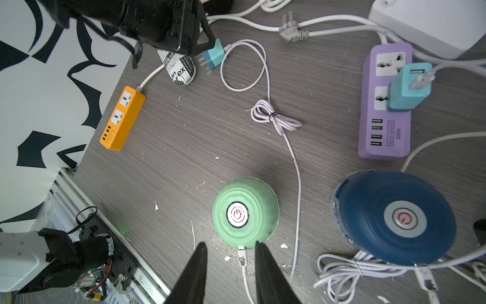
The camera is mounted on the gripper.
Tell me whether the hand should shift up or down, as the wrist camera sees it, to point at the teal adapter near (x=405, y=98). Up
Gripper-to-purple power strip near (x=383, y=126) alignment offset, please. 208 millimetres to the right; 14 millimetres up
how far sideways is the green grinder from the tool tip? 13 millimetres to the right
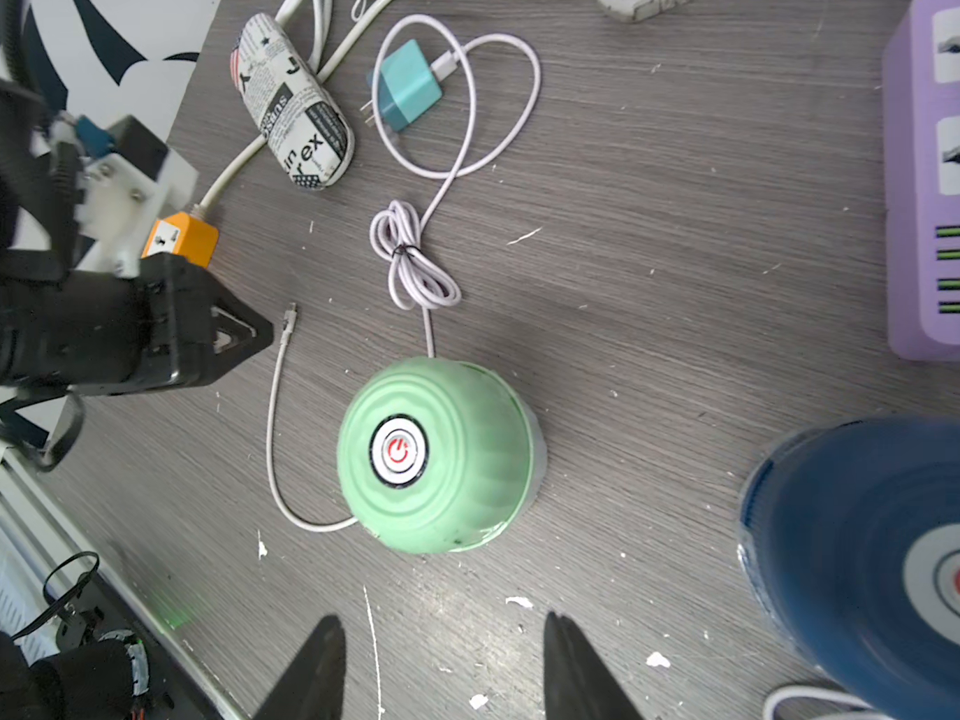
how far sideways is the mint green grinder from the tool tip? 5 millimetres to the left
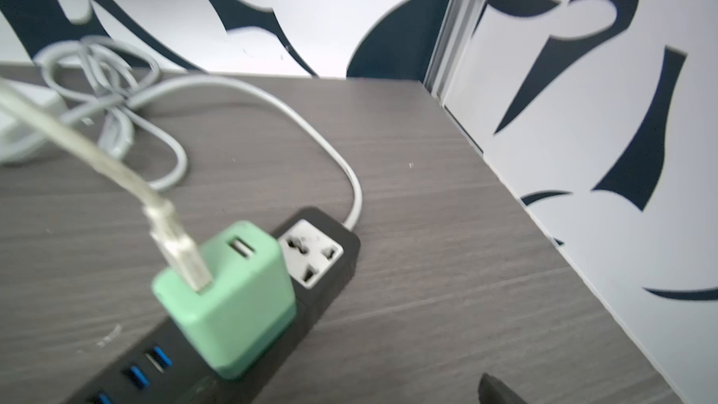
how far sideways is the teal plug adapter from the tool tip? 46 millimetres to the left
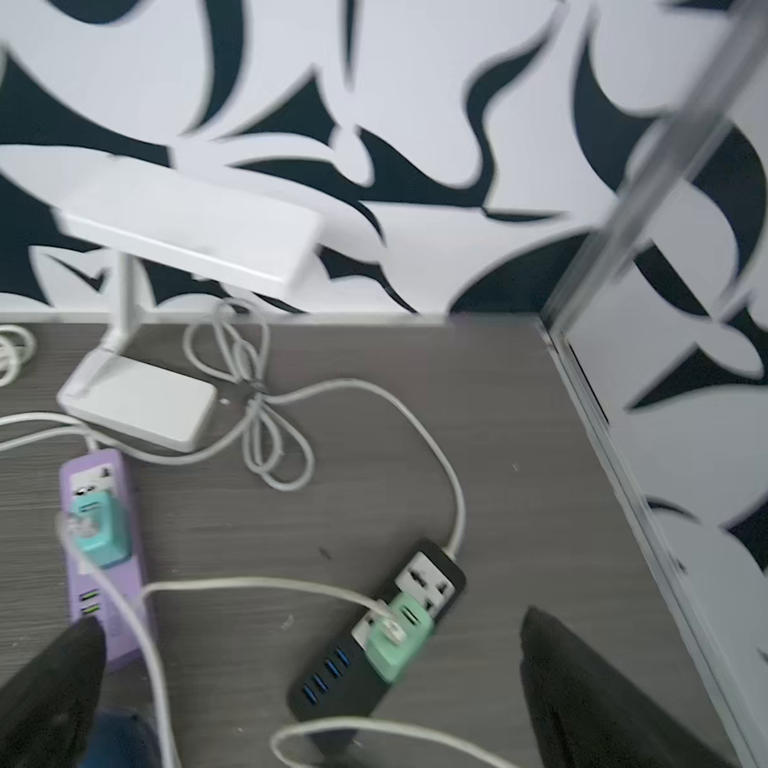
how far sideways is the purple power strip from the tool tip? 198 millimetres to the left
